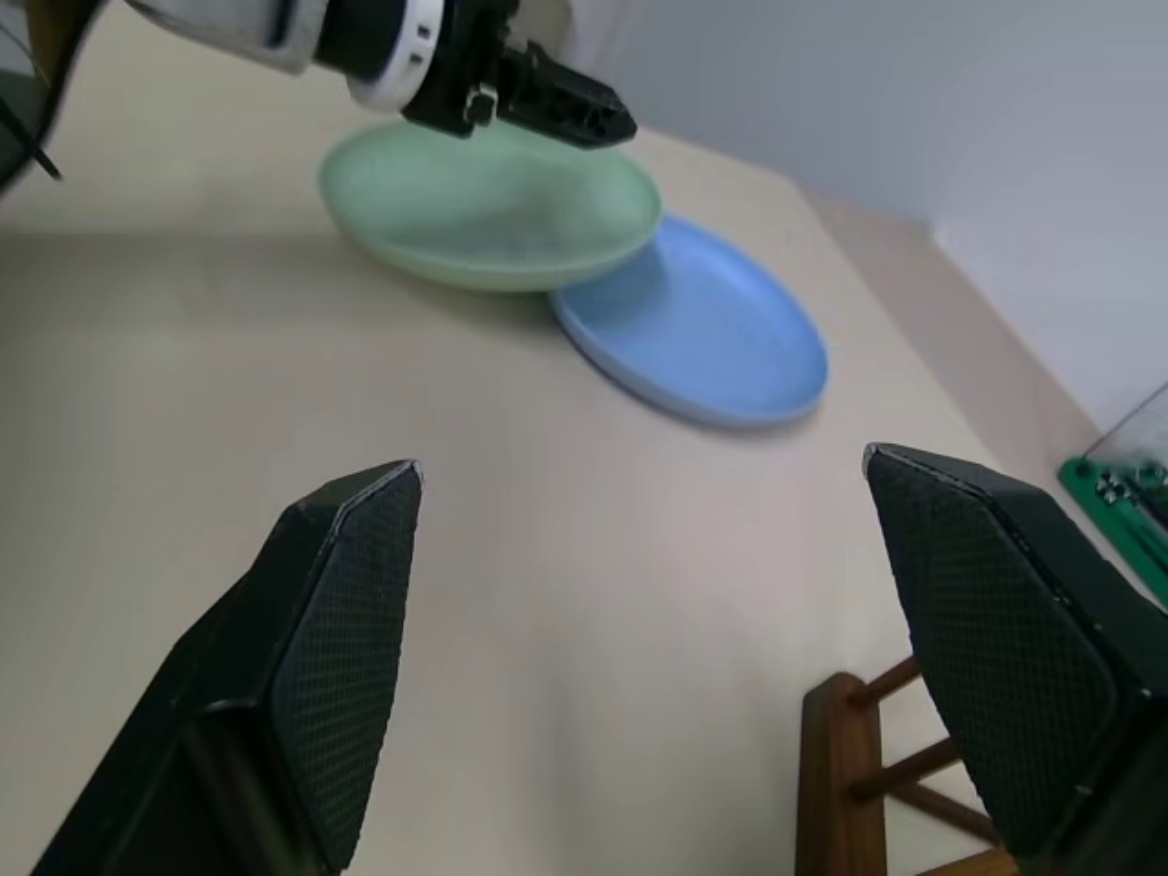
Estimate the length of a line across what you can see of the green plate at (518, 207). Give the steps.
Actual size ≈ 18.9 cm
Endpoints: (329, 207), (661, 207)
Apparent size = 661 - 329 = 332 px
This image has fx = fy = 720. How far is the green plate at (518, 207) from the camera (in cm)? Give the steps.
Depth = focal length * actual size / apparent size = 720 * 18.9 / 332 = 41.0 cm
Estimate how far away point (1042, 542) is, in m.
0.068
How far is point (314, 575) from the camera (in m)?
0.066
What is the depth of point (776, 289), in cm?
48.3
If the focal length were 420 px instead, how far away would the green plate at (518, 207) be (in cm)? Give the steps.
Depth = focal length * actual size / apparent size = 420 * 18.9 / 332 = 23.9 cm
